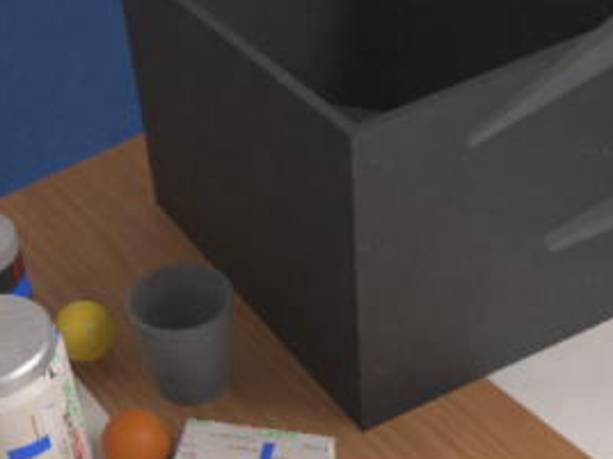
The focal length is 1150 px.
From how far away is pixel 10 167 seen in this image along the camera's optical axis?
7.637ft

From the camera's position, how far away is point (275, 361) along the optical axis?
785 millimetres

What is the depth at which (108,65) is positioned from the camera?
2.637 metres

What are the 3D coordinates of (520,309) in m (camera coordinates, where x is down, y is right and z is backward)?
(0.050, 0.128, -0.747)

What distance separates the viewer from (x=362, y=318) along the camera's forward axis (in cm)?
67.5

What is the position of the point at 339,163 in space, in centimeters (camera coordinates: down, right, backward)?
(-3.5, 1.6, -62.0)

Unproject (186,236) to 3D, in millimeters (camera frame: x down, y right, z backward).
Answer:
(5, -94, -901)

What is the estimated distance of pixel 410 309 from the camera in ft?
2.273

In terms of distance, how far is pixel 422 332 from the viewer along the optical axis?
709mm

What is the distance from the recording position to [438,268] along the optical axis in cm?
68.6

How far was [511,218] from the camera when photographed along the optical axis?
2.284 feet

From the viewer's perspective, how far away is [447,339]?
0.725m
